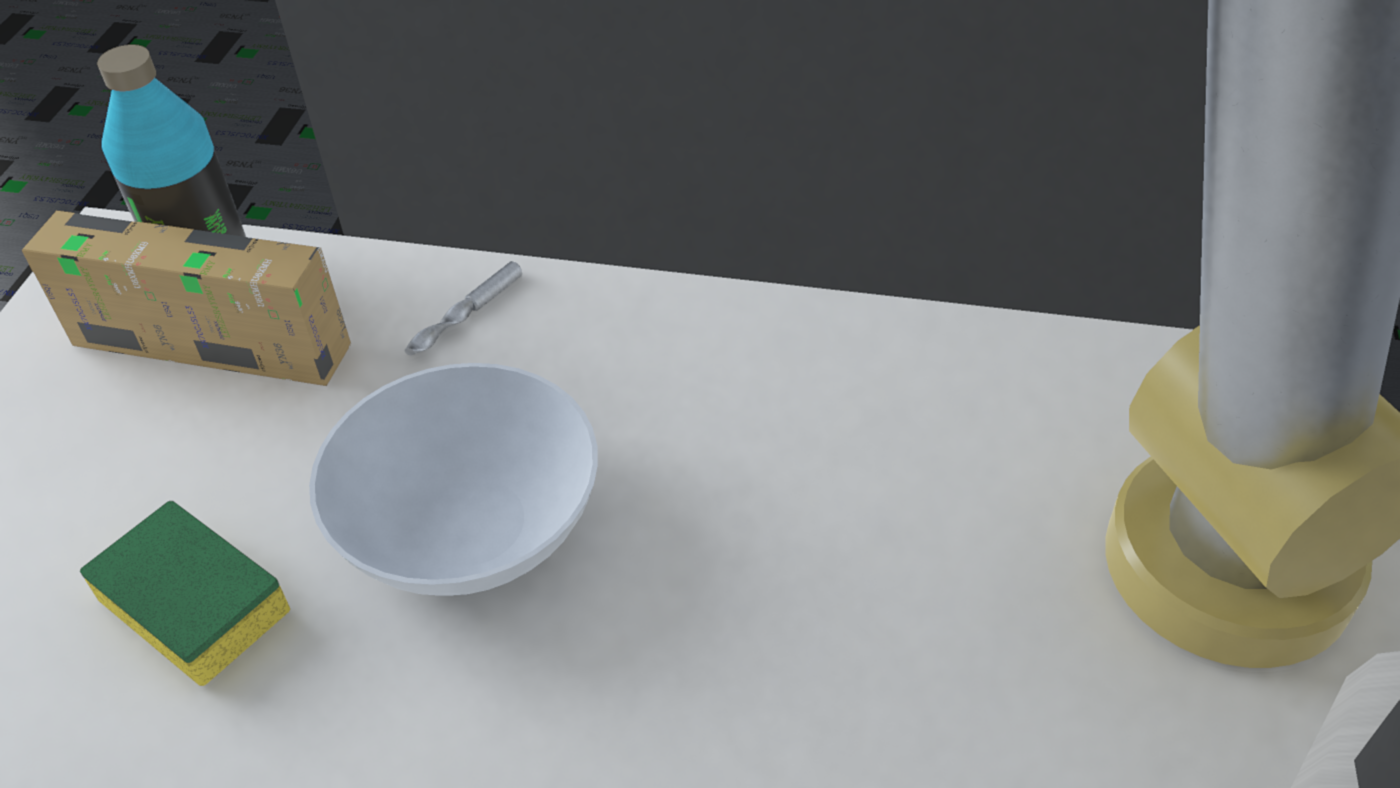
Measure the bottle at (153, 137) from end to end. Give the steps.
Actual size: about 11.7 cm
Endpoints: (120, 46), (187, 228)
Apparent size = sqrt((187 - 120)^2 + (228 - 46)^2) = 194 px
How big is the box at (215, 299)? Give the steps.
Actual size: about 19.6 cm
Endpoints: (32, 270), (343, 320)
Apparent size = sqrt((343 - 32)^2 + (320 - 270)^2) = 315 px
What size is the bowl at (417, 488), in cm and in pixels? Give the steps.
Actual size: about 15.9 cm
Endpoints: (314, 515), (596, 444)
Apparent size = sqrt((596 - 314)^2 + (515 - 444)^2) = 291 px
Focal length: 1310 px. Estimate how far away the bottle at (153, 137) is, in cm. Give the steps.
Depth = focal length * actual size / apparent size = 1310 * 11.7 / 194 = 79.0 cm
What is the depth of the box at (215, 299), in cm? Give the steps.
Depth = focal length * actual size / apparent size = 1310 * 19.6 / 315 = 81.5 cm
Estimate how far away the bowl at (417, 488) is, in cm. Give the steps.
Depth = focal length * actual size / apparent size = 1310 * 15.9 / 291 = 71.6 cm
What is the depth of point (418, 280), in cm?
91.8
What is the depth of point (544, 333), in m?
0.878
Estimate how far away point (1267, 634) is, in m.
0.666
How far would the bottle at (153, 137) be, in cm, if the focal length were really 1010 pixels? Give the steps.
Depth = focal length * actual size / apparent size = 1010 * 11.7 / 194 = 60.9 cm
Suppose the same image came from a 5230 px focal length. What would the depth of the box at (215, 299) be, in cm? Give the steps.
Depth = focal length * actual size / apparent size = 5230 * 19.6 / 315 = 325.4 cm
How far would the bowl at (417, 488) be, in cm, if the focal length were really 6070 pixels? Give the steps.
Depth = focal length * actual size / apparent size = 6070 * 15.9 / 291 = 331.7 cm
